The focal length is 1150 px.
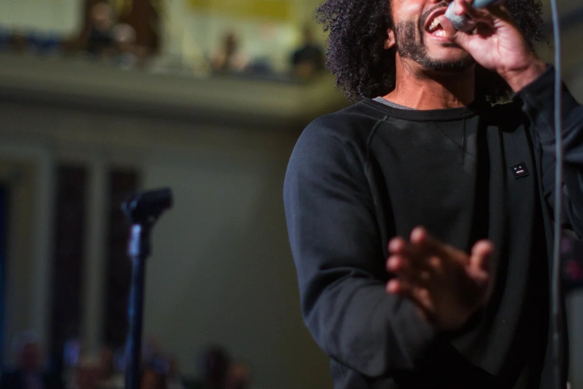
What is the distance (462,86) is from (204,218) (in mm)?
10729

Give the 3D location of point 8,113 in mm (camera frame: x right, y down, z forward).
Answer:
(-2903, -836, 11884)

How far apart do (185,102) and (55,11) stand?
1706 millimetres

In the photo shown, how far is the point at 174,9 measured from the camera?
536 inches

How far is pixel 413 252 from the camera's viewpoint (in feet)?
4.85

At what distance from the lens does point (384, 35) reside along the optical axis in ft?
7.40

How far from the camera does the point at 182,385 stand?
9.68 m

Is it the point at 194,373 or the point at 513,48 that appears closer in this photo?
the point at 513,48

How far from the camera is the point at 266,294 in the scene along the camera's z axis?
41.7 ft

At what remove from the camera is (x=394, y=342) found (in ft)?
5.08

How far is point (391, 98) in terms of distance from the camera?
6.84 ft

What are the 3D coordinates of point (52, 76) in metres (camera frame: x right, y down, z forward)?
(-2.40, -1.19, 11.64)

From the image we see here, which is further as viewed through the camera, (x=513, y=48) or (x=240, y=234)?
(x=240, y=234)

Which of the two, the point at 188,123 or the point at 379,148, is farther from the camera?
the point at 188,123

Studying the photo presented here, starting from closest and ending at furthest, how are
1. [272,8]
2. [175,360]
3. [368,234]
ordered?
1. [368,234]
2. [175,360]
3. [272,8]

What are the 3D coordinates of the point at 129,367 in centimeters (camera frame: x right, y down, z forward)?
(-53, 56, 379)

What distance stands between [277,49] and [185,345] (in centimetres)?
335

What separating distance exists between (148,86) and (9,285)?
2.45 metres

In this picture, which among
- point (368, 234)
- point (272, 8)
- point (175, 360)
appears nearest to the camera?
point (368, 234)

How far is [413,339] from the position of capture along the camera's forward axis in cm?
154

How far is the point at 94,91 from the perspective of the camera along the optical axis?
38.7ft

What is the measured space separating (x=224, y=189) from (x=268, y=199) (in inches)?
20.5

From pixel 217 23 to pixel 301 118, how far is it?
1.37 metres
